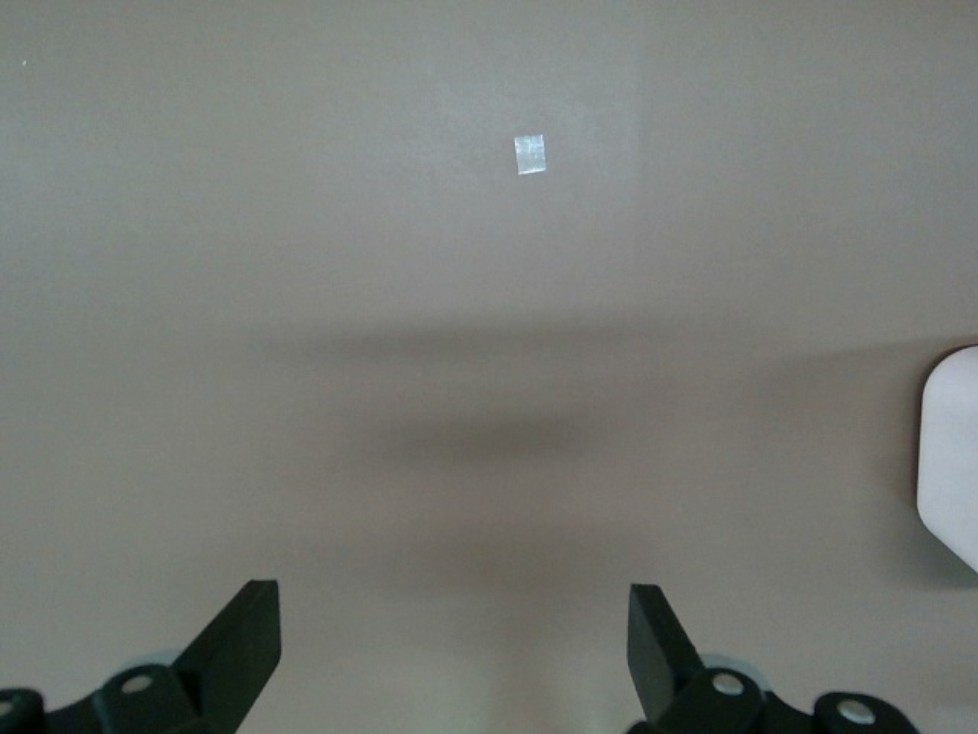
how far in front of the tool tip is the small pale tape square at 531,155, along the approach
14.5 in
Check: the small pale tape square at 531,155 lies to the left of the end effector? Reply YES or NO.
NO
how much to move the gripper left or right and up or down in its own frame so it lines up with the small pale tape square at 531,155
1.6 in right, 8.7 in up
